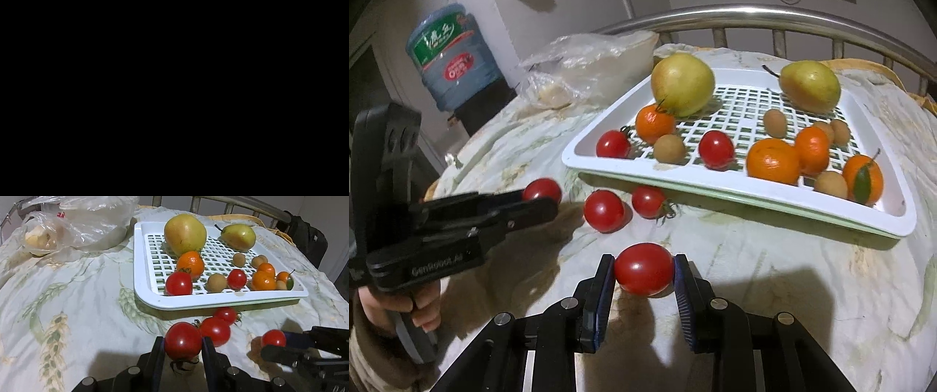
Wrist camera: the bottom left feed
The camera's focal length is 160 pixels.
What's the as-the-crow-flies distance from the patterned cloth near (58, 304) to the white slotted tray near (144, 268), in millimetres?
Estimated: 120 millimeters.
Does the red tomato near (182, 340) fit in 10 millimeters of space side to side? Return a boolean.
false
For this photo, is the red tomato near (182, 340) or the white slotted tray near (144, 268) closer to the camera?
Going with the red tomato.
